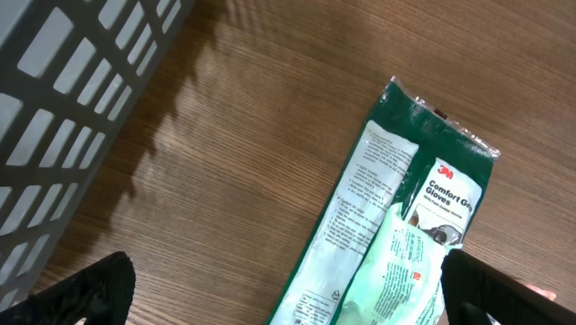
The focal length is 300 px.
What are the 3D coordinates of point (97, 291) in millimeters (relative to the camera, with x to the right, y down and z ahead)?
(-49, 33, 76)

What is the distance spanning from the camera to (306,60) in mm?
278

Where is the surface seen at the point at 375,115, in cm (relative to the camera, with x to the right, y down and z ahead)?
(8.0, -4.3, 27.2)

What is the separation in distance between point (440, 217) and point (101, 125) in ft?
0.917

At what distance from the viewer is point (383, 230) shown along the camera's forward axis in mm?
256

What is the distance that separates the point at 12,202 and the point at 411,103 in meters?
0.292

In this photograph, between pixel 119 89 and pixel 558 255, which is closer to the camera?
pixel 119 89

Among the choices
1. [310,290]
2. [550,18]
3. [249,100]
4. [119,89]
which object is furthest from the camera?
[550,18]

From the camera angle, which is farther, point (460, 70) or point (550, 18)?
point (550, 18)

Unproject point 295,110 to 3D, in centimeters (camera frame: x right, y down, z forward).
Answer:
(0.7, -4.8, 27.2)

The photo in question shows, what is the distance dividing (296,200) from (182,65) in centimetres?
15.6

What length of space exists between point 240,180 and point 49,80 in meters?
0.154

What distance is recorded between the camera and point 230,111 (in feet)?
0.863

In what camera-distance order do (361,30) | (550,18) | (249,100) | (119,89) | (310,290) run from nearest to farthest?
(119,89) < (310,290) < (249,100) < (361,30) < (550,18)

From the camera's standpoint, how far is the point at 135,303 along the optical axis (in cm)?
23.7

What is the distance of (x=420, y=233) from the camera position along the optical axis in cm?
26.1

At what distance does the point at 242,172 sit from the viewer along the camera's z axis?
0.850 feet

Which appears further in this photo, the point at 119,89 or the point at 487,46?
the point at 487,46

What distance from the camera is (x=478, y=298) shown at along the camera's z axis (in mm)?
75

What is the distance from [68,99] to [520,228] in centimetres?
38.2

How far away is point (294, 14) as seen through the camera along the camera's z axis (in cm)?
28.1

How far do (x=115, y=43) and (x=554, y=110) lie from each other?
1.331ft

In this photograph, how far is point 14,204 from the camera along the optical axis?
142 mm
